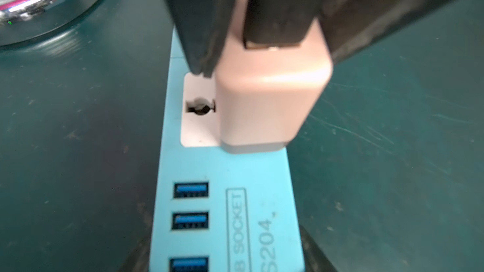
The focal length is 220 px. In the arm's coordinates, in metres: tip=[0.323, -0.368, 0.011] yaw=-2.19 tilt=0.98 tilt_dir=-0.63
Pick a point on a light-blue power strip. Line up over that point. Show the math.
Light-blue power strip: at (260, 200)
Where the gripper would land: (229, 238)
Gap right in the image ≈ 0.011 m
Gap up in the image ≈ 0.009 m
Image right, in the arm's axes = (cos(yaw), sin(yaw)) = (cos(-2.19), sin(-2.19)) = (-0.580, -0.814)
Image up, in the arm's axes = (-sin(yaw), cos(yaw)) = (0.814, -0.580)
Move = gap right × image right + gap up × image up = 0.011 × (-0.580, -0.814) + 0.009 × (0.814, -0.580) = (0.001, -0.014) m
Target = tip + move = (0.323, -0.368) + (0.001, -0.014) = (0.324, -0.382) m
Distance to move = √(0.001² + (-0.014)²) = 0.014 m
Lined up before the move (within 0.02 m)? 0.014 < 0.02, so yes
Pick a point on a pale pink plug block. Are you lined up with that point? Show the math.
Pale pink plug block: at (268, 104)
Where the gripper would land: (229, 238)
Gap right in the image ≈ 0.010 m
Gap up in the image ≈ 0.027 m
Image right, in the arm's axes = (cos(yaw), sin(yaw)) = (cos(-2.19), sin(-2.19)) = (-0.580, -0.814)
Image up, in the arm's axes = (-sin(yaw), cos(yaw)) = (0.814, -0.580)
Move = gap right × image right + gap up × image up = 0.010 × (-0.580, -0.814) + 0.027 × (0.814, -0.580) = (0.016, -0.024) m
Target = tip + move = (0.323, -0.368) + (0.016, -0.024) = (0.339, -0.392) m
Distance to move = √(0.016² + (-0.024)²) = 0.029 m
Lined up (within 0.02 m)? 0.029 ≥ 0.02, so no
